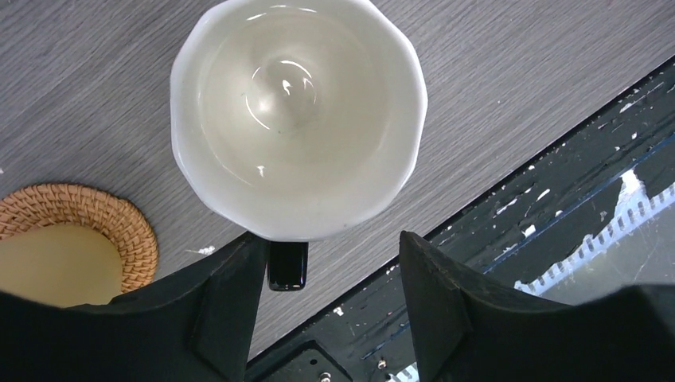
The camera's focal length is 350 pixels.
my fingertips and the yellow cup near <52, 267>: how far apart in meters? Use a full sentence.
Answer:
Measured from the fingertips, the yellow cup near <52, 267> is 0.141 meters away.
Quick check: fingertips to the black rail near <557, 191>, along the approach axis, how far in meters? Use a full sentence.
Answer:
The approach-axis offset between the TCP and the black rail near <557, 191> is 0.105 meters.
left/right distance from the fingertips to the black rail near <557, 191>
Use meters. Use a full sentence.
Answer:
To be in line with the black rail near <557, 191>, the fingertips should slide 0.189 meters to the right.
